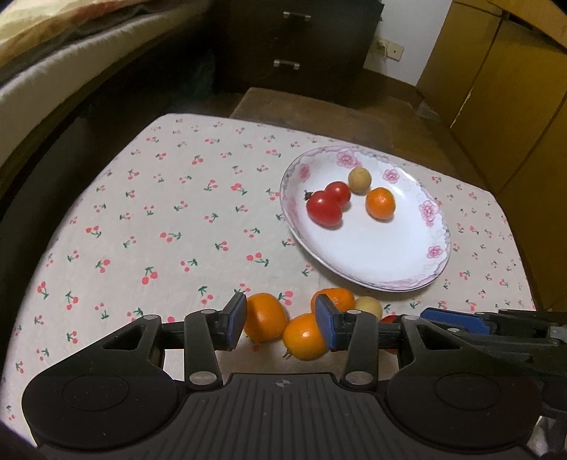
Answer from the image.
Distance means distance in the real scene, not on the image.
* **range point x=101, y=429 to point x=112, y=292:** 18 centimetres
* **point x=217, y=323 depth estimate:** 11 centimetres
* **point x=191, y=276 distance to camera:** 21 centimetres
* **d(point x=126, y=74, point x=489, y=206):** 66 centimetres
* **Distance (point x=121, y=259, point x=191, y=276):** 7 centimetres
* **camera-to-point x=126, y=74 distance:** 33 centimetres
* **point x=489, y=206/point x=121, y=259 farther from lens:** point x=489, y=206
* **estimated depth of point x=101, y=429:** 4 centimetres
